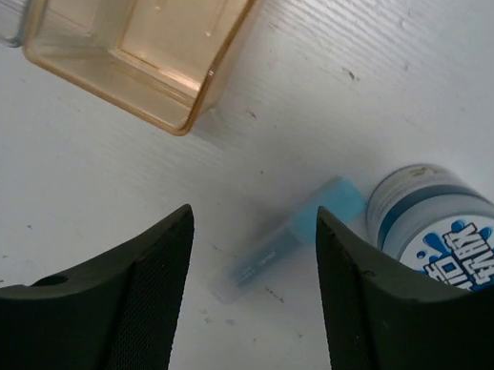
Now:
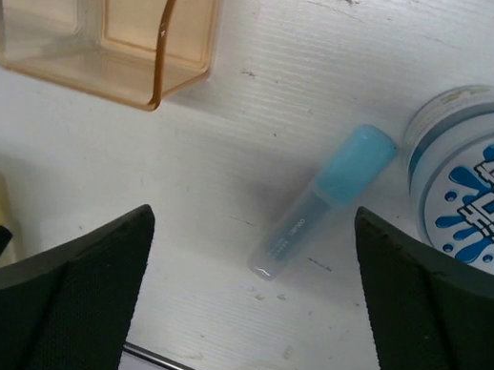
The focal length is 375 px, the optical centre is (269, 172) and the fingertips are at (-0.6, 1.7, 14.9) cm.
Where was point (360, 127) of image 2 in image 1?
[338, 179]
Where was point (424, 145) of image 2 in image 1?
[400, 209]
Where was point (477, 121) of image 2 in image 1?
[446, 199]
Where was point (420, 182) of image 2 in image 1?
[397, 240]
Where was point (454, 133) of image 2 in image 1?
[429, 205]
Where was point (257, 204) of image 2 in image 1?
[229, 232]
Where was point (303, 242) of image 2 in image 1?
[267, 273]
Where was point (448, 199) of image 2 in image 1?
[419, 257]
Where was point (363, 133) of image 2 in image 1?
[340, 184]
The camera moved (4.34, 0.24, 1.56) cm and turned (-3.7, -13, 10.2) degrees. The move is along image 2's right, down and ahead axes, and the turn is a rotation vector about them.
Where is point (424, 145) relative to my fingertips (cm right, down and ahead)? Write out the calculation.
Same point in image 1: (400, 209)
Lens distortion: small
Corrected for the turn = (400, 209) rotated by (3.7, 13, -10.2) degrees = (508, 153)
Shift in x = 508 - 424 = 84 px
Pixels from centre = 508 - 269 = 239 px
Depth = (focal length * move right - pixels from centre * move ahead) / shift = (375 * 4.34 - 239 * 1.56) / 84 = (1627.5 - 372.84) / 84 = 1254.66 / 84 = 14.9 cm
Right of the camera = (x - centre x) * depth / focal length = (424 - 269) * 14.9 / 375 = 6.2 cm
Down from the camera = (y - centre y) * depth / focal length = (145 - 172) * 14.9 / 375 = -1.1 cm
Offset = (right, down, depth) - fingertips = (6.2, -1.1, 14.9) - (-0.6, 1.7, 14.9) = (6.8, -2.8, 0.0) cm
Would closing now pinch that exact spot? no
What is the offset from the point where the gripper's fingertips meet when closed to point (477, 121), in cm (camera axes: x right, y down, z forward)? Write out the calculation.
Same point in image 1: (446, 199)
Lens distortion: small
Corrected for the turn = (446, 199) rotated by (3.7, 13, -10.2) degrees = (565, 132)
Shift in x = 565 - 477 = 88 px
Pixels from centre = 565 - 269 = 296 px
Depth = (focal length * move right - pixels from centre * move ahead) / shift = (375 * 4.34 - 296 * 1.56) / 88 = (1627.5 - 461.76) / 88 = 1165.74 / 88 = 13.2 cm
Right of the camera = (x - centre x) * depth / focal length = (477 - 269) * 13.2 / 375 = 7.3 cm
Down from the camera = (y - centre y) * depth / focal length = (121 - 172) * 13.2 / 375 = -1.8 cm
Offset = (right, down, depth) - fingertips = (7.3, -1.8, 13.2) - (-0.6, 1.7, 14.9) = (7.9, -3.5, -1.7) cm
Would closing now pinch that exact spot? no
